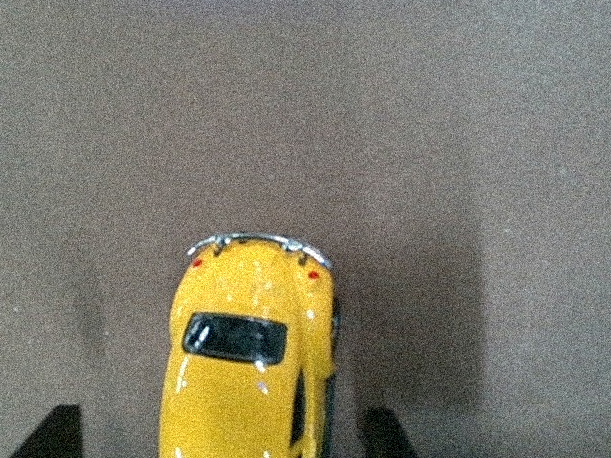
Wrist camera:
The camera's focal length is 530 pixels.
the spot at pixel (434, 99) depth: 13.5 centimetres.
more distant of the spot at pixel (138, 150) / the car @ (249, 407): The spot at pixel (138, 150).
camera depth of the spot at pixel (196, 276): 13.8 centimetres.
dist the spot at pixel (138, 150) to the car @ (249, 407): 8.2 centimetres.
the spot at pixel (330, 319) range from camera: 13.6 centimetres.
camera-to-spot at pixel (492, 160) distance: 13.4 centimetres.
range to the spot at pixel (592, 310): 13.4 centimetres.
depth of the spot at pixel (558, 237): 13.4 centimetres.
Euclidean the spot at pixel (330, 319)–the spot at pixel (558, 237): 6.0 centimetres.
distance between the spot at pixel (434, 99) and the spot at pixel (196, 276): 7.7 centimetres.
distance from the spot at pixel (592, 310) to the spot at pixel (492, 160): 4.4 centimetres.
